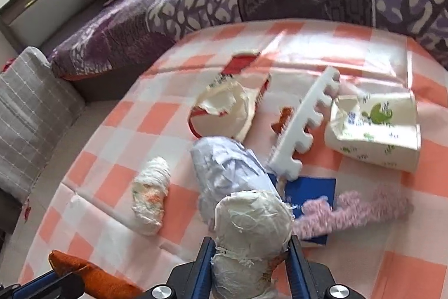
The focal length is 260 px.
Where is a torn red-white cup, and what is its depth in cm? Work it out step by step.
Position in the image: (225, 107)
Endpoints: (209, 85), (256, 108)
Span in the image = sqrt((256 - 209)^2 + (108 - 85)^2) = 52 px
Physical span: about 5.3 cm
Distance from the camera = focal length * physical span / span in the image = 260 * 5.3 / 52 = 26.5 cm
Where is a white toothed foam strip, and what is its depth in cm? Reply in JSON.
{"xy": [308, 119], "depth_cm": 21.7}
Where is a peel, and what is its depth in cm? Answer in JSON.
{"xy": [100, 278], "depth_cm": 14.8}
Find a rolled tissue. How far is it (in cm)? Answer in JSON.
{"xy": [151, 195], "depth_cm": 23.4}
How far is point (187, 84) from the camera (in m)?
0.351
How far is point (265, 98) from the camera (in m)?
0.284
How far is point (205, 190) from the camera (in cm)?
17.7
